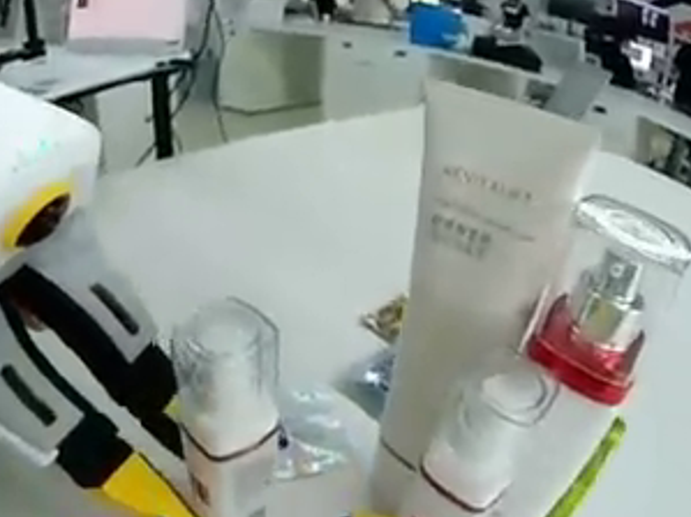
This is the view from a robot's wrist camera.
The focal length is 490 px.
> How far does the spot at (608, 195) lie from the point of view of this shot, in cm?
70.5 cm
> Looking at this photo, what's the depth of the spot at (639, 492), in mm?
232 mm
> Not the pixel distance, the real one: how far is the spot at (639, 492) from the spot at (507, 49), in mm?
2557 mm
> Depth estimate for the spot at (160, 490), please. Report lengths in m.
0.161 m
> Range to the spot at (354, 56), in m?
2.810 m
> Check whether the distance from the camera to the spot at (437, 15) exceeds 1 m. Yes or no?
yes
